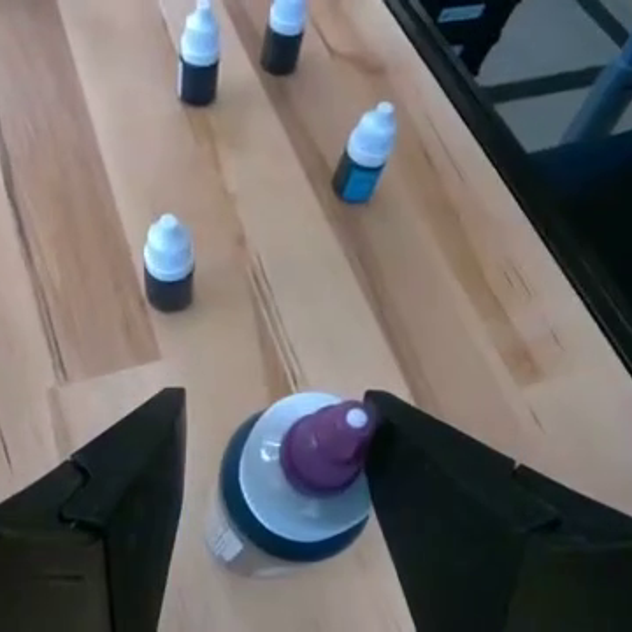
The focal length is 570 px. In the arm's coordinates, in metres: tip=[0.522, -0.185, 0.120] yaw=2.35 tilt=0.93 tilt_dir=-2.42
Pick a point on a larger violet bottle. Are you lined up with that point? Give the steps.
Larger violet bottle: at (285, 492)
Spot straight below the gripper: (284, 422)
Offset right in the image ≈ 0.001 m
Offset up in the image ≈ -0.012 m
Image right, in the arm's axes = (cos(yaw), sin(yaw)) = (cos(2.35), sin(2.35)) = (-0.703, 0.711)
Image up, in the arm's axes = (-sin(yaw), cos(yaw)) = (-0.711, -0.703)
Move = offset right × image right + offset up × image up = 0.001 × (-0.703, 0.711) + (-0.012) × (-0.711, -0.703) = (0.008, 0.009) m
Goal = tip + move = (0.522, -0.185) + (0.008, 0.009) = (0.530, -0.176) m
Length of the move = √(0.008² + 0.009²) = 0.012 m
Lined up (within 0.02 m)? 0.012 < 0.02, so yes
